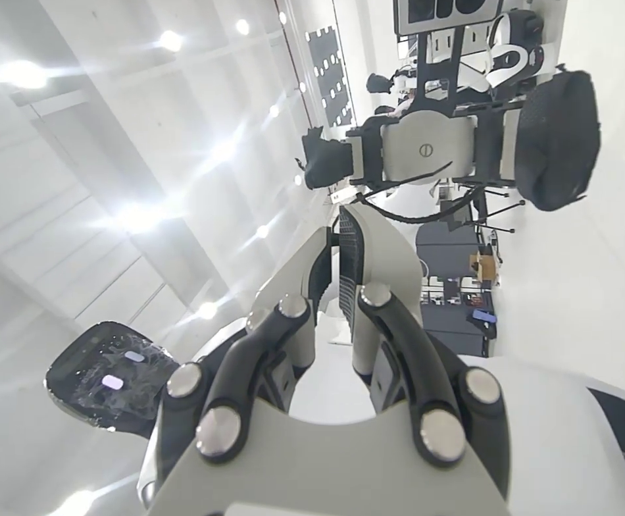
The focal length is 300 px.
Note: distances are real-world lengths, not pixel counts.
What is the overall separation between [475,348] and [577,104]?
5021 millimetres

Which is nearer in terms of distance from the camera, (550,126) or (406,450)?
(406,450)

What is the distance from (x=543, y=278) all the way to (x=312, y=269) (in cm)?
312.5

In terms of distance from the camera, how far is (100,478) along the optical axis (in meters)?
4.325

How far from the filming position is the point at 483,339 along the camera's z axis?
4279 millimetres

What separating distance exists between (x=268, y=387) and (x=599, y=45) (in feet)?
1.944

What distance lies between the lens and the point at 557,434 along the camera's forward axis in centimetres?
32.5

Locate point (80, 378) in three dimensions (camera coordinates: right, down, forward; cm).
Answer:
(-41.9, 21.2, 59.9)

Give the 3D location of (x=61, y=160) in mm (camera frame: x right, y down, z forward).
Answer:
(-3041, -1223, 3691)

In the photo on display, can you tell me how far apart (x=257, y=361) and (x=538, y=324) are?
3396 mm

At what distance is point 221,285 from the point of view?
18.427 feet

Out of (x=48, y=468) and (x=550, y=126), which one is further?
(x=48, y=468)

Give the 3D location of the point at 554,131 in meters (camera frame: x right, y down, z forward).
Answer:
(0.110, -0.057, 0.119)

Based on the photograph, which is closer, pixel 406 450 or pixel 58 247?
pixel 406 450

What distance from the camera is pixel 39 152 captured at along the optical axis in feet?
11.570

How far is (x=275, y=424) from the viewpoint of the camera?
0.217 ft

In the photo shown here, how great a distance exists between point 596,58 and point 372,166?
0.460 m

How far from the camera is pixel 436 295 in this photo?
438.4cm

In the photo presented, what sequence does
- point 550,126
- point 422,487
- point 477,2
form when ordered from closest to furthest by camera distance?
point 422,487 → point 550,126 → point 477,2

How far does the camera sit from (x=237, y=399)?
2.72 inches

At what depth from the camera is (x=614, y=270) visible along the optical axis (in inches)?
59.06

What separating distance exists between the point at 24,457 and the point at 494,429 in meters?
5.307

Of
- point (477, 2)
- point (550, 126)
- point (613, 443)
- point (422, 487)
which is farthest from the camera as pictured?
point (613, 443)
